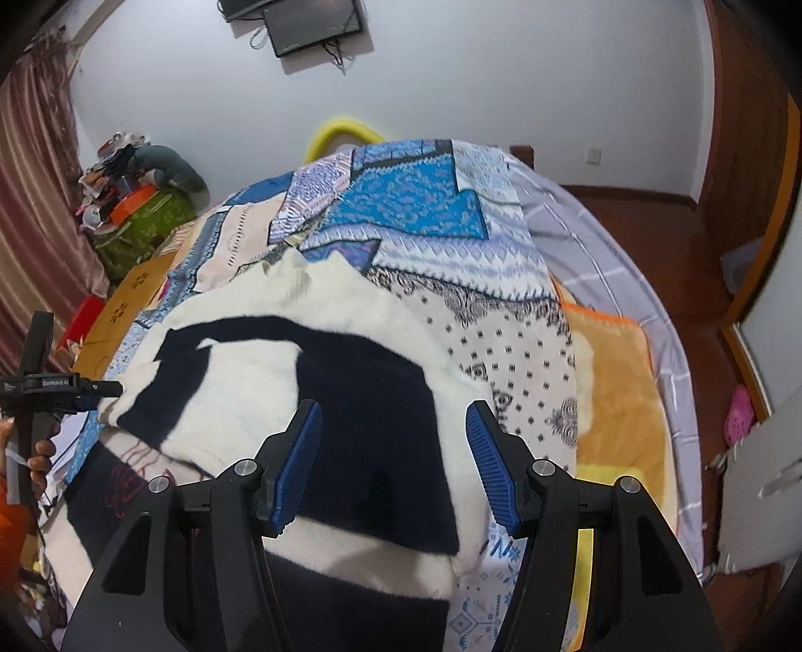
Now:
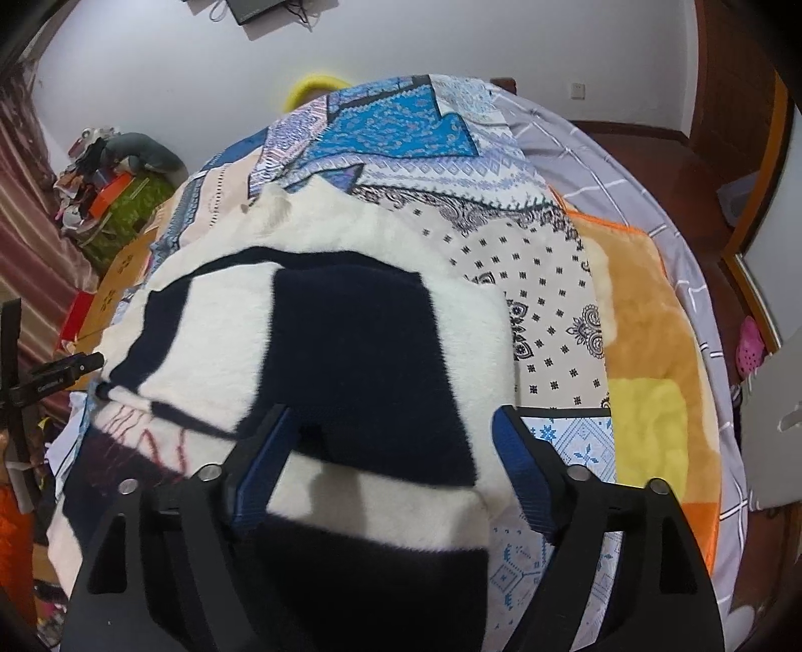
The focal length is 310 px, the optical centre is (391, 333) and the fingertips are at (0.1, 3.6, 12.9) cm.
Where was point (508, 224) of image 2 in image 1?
[506, 317]
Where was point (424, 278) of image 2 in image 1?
[426, 374]
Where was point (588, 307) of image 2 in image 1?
[567, 399]
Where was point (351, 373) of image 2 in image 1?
[355, 460]
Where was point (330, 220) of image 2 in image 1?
[345, 302]
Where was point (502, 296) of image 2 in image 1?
[489, 392]
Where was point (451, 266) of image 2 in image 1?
[449, 355]
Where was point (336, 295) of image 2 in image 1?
[347, 386]
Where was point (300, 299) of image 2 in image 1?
[317, 384]
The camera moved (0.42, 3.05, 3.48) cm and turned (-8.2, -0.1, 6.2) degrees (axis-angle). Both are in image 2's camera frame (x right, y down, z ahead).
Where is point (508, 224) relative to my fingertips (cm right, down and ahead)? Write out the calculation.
In image 1: (506, 317)
Lens distortion: too large to triangulate
Depth by eye ~ 26.7 cm
Right of the camera ~ 11.1 cm
Down from the camera ~ -10.4 cm
From the fingertips = (right, down, depth) - fingertips = (11.1, -10.4, 26.7) - (0.1, 3.6, 12.9) = (11.0, -14.0, 13.8) cm
Between the fingers? no
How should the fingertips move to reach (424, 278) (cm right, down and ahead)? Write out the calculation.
In image 1: (426, 374)
Lens distortion: small
Corrected for the turn = (426, 374) rotated by (8.2, 0.1, -6.2) degrees = (428, 325)
Shift in y = 325 - 278 = 47 px
Pixels from centre = 325 - 333 = -8 px
Depth = (focal length * move down - pixels from centre * move ahead) / shift = (310 * 3.05 - (-8) * 3.48) / 47 = (945.5 - (-27.84)) / 47 = 973.34 / 47 = 20.7 cm
Right of the camera ~ 2.3 cm
Down from the camera ~ -3.8 cm
From the fingertips = (right, down, depth) - fingertips = (2.3, -3.8, 20.7) - (0.1, 3.6, 12.9) = (2.2, -7.4, 7.8) cm
Between the fingers? no
